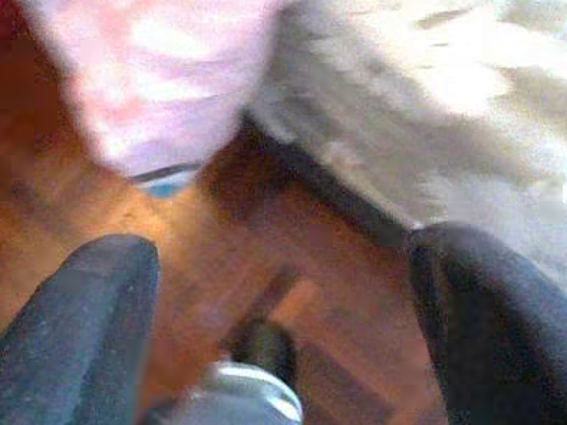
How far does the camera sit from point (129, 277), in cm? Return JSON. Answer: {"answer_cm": 7.9}
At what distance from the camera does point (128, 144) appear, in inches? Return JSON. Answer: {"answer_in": 11.2}
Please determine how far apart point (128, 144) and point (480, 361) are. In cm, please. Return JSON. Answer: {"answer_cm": 23.9}
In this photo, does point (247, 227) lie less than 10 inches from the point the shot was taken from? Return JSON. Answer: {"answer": false}
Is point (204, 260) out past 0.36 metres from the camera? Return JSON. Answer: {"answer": true}
